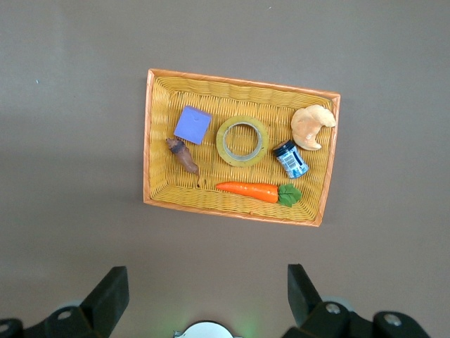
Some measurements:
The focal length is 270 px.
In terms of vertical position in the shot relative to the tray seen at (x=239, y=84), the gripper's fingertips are further down.
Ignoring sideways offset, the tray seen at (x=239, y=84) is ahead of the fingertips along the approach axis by 40 cm.
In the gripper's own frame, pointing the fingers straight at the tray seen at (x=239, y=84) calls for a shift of 4 cm to the right and 19 cm up.
